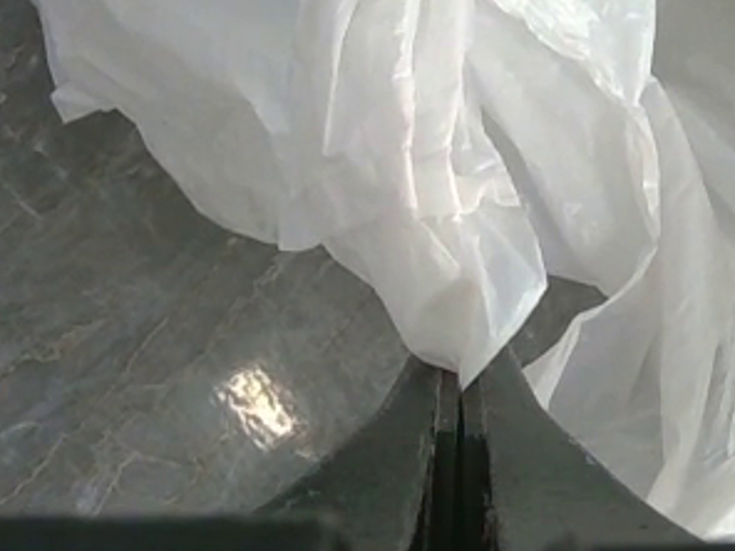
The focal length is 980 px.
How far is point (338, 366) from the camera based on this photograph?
1.139ft

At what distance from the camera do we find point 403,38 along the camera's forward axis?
0.126 m

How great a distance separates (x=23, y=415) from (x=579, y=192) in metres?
0.200

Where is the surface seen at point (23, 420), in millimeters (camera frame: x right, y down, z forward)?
(-103, 43, 307)

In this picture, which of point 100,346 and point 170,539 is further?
point 100,346

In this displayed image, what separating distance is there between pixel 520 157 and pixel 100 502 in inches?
7.73

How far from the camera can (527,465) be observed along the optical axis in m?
0.093

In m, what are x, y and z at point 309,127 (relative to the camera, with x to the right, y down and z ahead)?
(-0.007, -0.019, 0.128)

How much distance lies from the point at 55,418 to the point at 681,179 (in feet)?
0.687

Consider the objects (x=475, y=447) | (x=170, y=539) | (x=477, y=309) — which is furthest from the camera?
(x=477, y=309)

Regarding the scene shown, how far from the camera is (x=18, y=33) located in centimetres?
31.4

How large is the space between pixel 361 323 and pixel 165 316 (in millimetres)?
69

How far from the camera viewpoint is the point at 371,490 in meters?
0.088

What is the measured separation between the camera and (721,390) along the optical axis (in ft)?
0.547

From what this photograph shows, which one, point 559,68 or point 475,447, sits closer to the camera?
point 475,447

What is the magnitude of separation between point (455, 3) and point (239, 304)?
0.217 m

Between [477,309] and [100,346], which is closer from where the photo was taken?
[477,309]

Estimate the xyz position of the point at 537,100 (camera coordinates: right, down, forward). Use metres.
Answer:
(0.032, -0.033, 0.178)

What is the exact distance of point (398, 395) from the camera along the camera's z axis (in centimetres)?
11.6

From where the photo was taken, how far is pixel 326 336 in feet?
1.137

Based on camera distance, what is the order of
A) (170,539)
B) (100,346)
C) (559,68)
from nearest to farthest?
(170,539) → (559,68) → (100,346)

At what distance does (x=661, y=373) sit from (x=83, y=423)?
8.03 inches

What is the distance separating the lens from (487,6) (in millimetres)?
172
